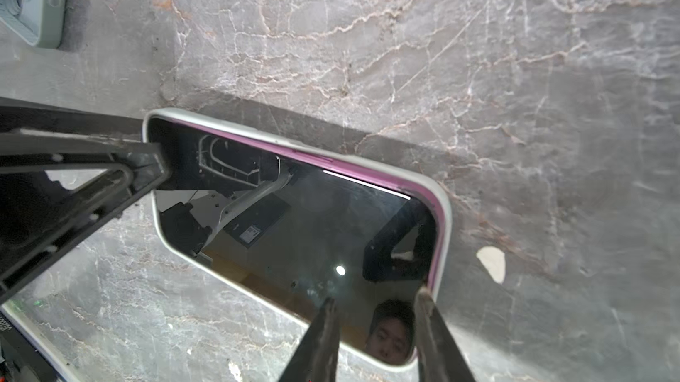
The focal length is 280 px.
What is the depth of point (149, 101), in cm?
16.2
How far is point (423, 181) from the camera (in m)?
0.10
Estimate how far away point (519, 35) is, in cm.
8.8
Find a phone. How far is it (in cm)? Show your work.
Pixel: (302, 222)
Opposite edges: (263, 303), (308, 146)
Apparent span = sqrt((308 - 263)^2 + (303 - 146)^2) = 163 px
True span: about 7.7 cm
Distance from the camera = focal length * true span / apparent span = 280 * 7.7 / 163 = 13.2 cm
